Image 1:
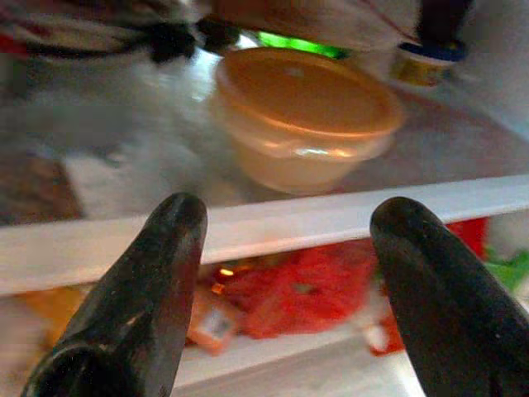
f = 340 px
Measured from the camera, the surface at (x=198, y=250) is 4 in away.
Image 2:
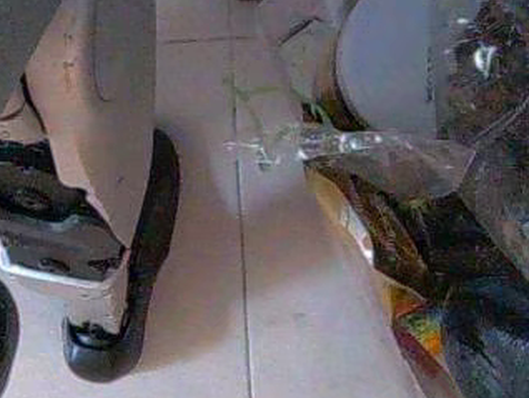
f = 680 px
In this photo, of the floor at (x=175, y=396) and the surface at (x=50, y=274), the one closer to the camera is the surface at (x=50, y=274).
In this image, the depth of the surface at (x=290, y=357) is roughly 22 in.
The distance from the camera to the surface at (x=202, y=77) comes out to 23 in.
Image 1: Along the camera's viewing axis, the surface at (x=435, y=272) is 3 in out.
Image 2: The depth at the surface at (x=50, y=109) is 8 in.
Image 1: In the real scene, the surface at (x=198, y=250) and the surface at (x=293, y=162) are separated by 5 in, point to point.
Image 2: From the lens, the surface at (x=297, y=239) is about 23 in away.
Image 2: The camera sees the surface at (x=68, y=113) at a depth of 9 in.
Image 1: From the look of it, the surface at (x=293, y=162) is 8 in from the camera.
